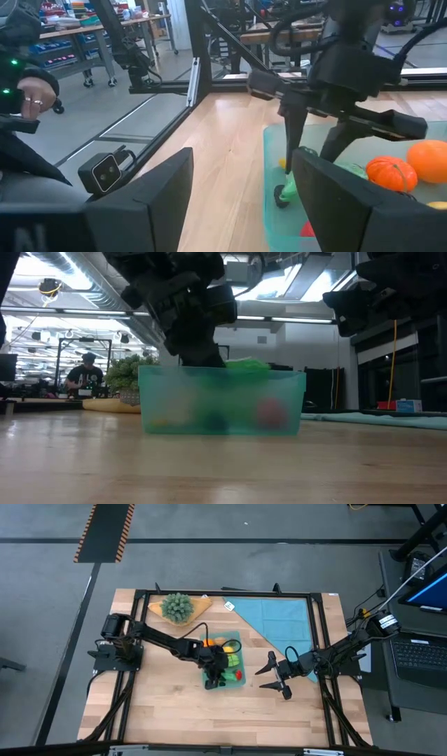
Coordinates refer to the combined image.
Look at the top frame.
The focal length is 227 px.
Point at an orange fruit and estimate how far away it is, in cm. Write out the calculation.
Location: (427, 160)
Endpoints: (426, 140), (426, 181)
Size in the image = 181 - 140 = 41 px
True size: about 5.1 cm
Distance = focal length * true size / size in the image = 227 * 5.1 / 41 = 28.2 cm
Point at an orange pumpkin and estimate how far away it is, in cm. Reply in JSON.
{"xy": [390, 174], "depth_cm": 26.8}
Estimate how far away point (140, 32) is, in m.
4.427
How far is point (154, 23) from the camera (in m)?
4.938
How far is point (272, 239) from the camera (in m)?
0.189
